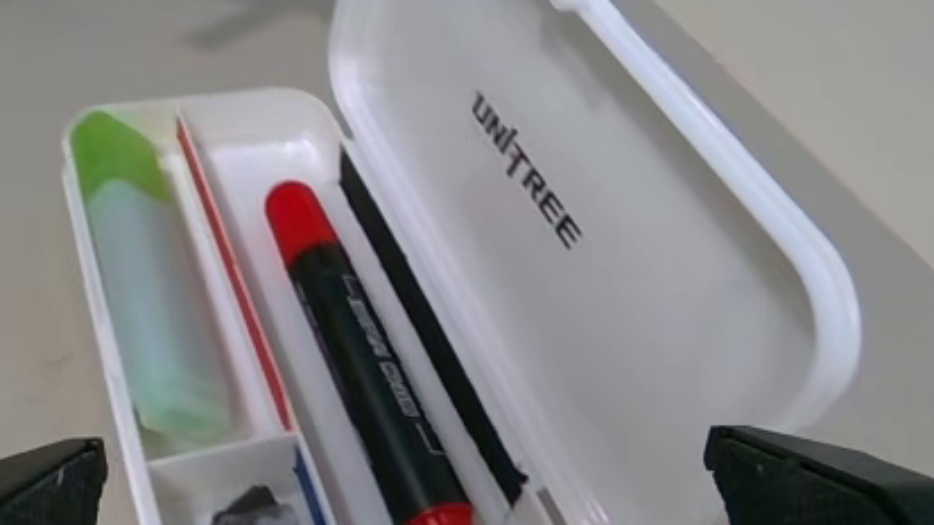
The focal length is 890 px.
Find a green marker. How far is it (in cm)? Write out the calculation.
Location: (152, 281)
Edges: (104, 289), (192, 267)
Span in pixels = sqrt((192 - 104)^2 + (289 - 267)^2) = 91 px
True span: about 2.7 cm
Depth = focal length * true span / span in pixels = 890 * 2.7 / 91 = 26.4 cm
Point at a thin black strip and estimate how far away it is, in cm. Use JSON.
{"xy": [509, 478], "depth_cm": 22.6}
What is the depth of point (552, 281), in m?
0.224
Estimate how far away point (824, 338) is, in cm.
15.2
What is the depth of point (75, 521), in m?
0.092
